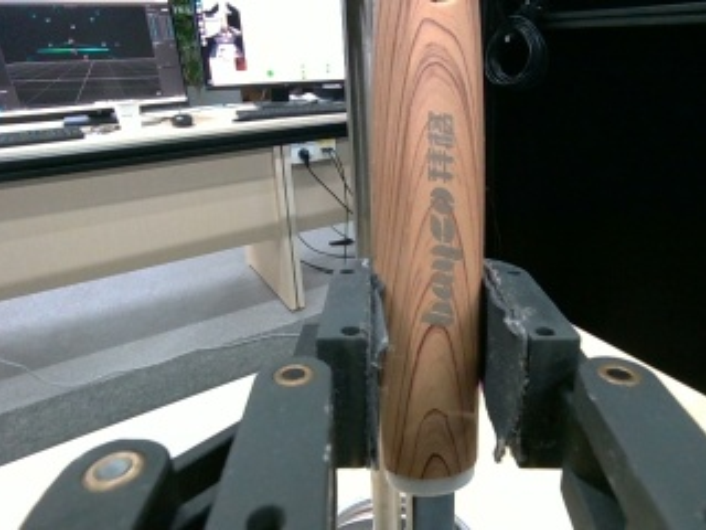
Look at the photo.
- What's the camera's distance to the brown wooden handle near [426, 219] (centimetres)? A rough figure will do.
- Roughly 9 centimetres.
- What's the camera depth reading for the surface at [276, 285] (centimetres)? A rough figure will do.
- That's 206 centimetres.
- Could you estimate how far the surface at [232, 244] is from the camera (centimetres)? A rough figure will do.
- 173 centimetres, roughly.
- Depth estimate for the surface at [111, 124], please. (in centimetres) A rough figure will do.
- The depth is 157 centimetres.
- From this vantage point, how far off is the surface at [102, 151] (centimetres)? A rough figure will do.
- Around 107 centimetres.
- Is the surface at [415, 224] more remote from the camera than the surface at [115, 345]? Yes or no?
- No
